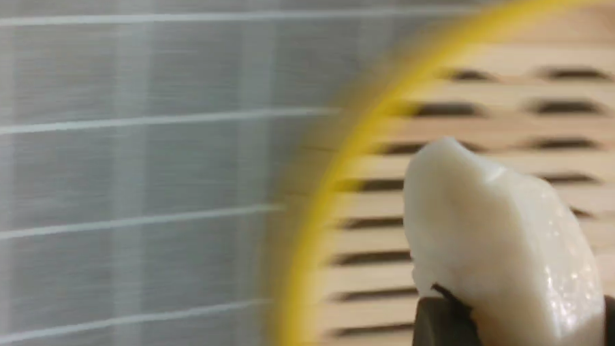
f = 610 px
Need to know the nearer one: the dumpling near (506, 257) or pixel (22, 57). dumpling near (506, 257)
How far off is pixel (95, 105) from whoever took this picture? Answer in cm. 24.3
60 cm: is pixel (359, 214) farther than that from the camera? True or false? false
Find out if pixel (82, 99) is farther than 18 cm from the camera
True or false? true
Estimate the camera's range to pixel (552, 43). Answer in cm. 24.7
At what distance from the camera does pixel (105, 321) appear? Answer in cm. 24.6
